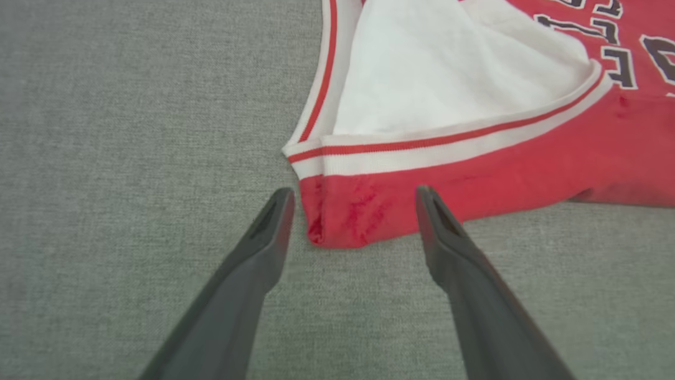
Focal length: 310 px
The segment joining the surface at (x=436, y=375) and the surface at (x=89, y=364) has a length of 12.9cm.
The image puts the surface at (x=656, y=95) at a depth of 16.1cm.
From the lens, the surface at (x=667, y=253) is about 14.6cm away.
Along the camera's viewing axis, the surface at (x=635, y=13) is 18.9cm out.
